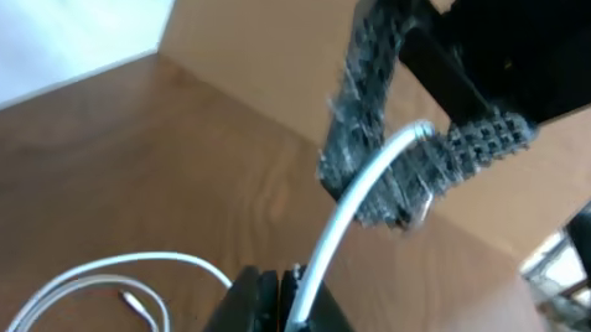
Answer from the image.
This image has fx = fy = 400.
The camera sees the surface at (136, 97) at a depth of 60 centimetres.
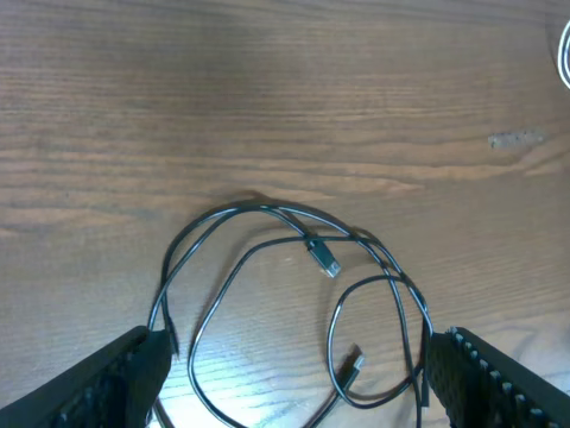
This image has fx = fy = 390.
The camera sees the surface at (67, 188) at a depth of 33 centimetres.
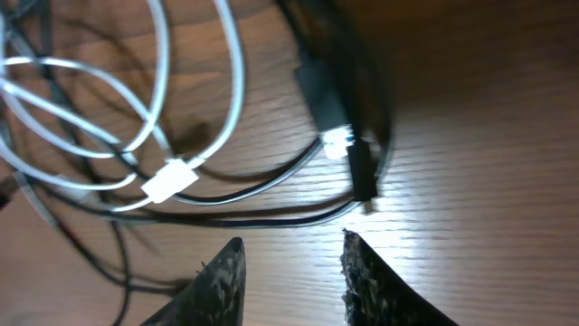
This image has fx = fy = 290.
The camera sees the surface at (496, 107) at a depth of 11 centimetres.
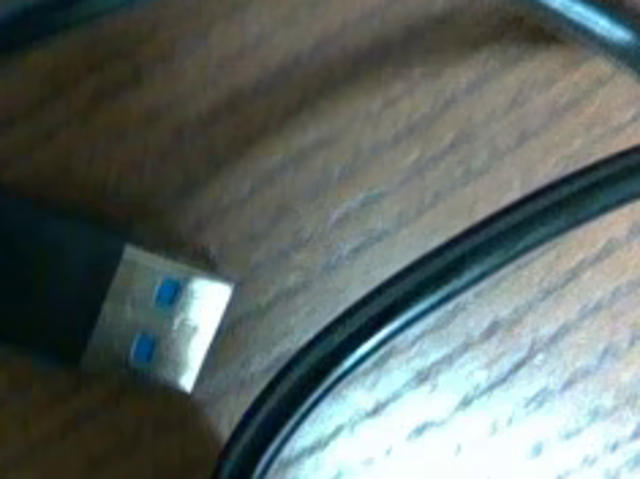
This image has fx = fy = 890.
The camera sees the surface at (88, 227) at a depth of 8 centimetres.
